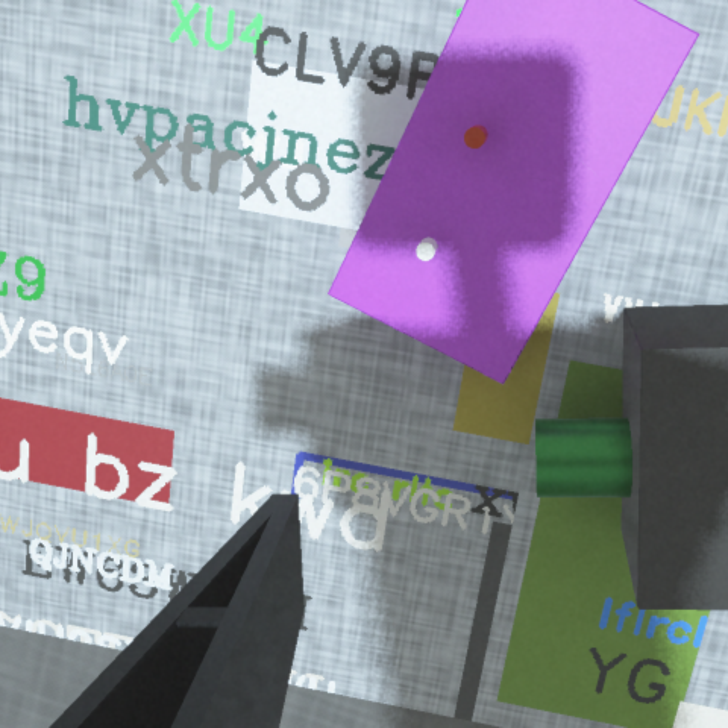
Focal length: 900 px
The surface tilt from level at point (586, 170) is 0 deg.
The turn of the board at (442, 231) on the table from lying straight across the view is 65 deg.
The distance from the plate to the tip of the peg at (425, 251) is 8 millimetres.
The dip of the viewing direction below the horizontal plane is 70 deg.
